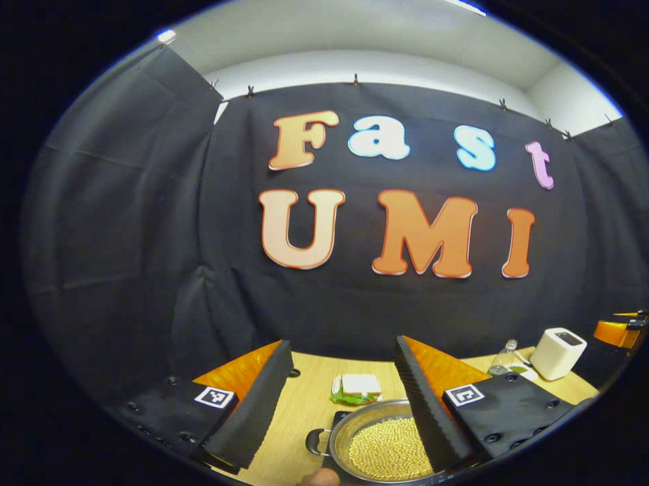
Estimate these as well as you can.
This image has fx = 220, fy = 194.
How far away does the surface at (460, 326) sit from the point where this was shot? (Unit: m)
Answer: 0.643 meters.
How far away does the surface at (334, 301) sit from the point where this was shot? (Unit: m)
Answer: 0.741 meters.
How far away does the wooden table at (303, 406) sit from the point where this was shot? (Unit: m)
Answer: 0.402 meters.
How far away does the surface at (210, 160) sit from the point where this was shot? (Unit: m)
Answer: 0.824 meters.
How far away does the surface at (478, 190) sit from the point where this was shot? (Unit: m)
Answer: 0.652 meters.
